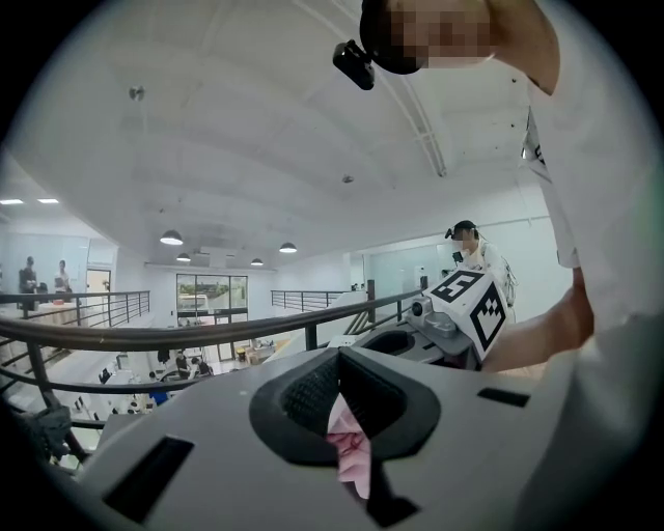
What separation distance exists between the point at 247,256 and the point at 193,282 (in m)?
2.452

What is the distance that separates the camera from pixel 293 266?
5.873 metres

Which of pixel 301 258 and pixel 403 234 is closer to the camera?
pixel 403 234

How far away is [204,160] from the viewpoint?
7.163 feet

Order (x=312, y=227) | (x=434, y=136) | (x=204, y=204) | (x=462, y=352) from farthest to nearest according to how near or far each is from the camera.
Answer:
1. (x=312, y=227)
2. (x=204, y=204)
3. (x=434, y=136)
4. (x=462, y=352)

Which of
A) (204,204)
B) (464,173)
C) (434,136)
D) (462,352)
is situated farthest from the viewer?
(204,204)

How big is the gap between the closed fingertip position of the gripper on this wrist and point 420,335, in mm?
108

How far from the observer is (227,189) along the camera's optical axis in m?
3.105

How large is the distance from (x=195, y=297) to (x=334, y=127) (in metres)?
7.156

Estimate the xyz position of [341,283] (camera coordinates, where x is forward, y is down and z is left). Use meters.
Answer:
(4.605, 0.503, -0.256)

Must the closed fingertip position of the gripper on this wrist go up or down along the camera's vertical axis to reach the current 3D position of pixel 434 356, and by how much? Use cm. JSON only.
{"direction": "down", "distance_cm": 3.0}

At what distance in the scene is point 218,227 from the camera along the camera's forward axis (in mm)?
4515

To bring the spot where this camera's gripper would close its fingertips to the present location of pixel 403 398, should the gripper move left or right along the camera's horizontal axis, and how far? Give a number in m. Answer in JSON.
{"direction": "right", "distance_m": 0.020}

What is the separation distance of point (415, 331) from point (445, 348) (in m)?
0.052

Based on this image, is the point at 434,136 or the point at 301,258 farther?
the point at 301,258

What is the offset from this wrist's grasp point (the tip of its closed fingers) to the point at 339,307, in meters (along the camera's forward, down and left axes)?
(0.957, 0.230, -0.038)

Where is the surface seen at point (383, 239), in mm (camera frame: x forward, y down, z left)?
(3556, -649, -1175)

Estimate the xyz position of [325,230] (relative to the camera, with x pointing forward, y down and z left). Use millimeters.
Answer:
(4675, -1089, 239)

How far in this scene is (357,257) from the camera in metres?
5.102

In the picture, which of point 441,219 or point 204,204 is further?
point 204,204

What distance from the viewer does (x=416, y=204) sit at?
304.0 cm

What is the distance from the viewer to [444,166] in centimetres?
229.0

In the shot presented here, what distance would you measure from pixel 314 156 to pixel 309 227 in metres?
2.651

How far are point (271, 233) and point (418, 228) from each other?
477.5 centimetres

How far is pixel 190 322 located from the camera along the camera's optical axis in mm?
4796

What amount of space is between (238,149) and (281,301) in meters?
5.311

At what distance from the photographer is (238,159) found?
238.6 centimetres
